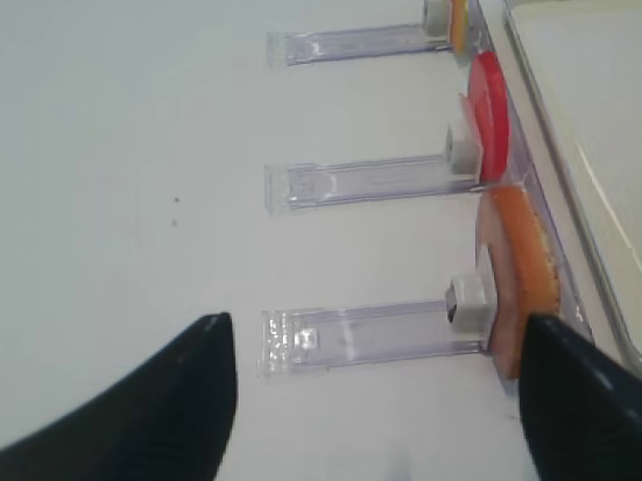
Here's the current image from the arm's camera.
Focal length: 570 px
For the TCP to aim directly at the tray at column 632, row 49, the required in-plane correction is 21.4 centimetres to the right and 1.7 centimetres up.
